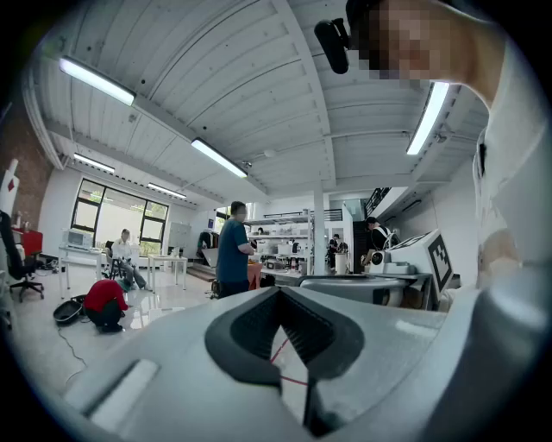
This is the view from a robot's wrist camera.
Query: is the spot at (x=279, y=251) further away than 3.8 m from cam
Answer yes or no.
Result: no
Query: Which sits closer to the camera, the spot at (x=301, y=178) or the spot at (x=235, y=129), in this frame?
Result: the spot at (x=235, y=129)
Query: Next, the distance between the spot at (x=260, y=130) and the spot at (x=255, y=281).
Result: 2.56 m
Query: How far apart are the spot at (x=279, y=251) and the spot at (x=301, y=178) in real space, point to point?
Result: 1.85 m
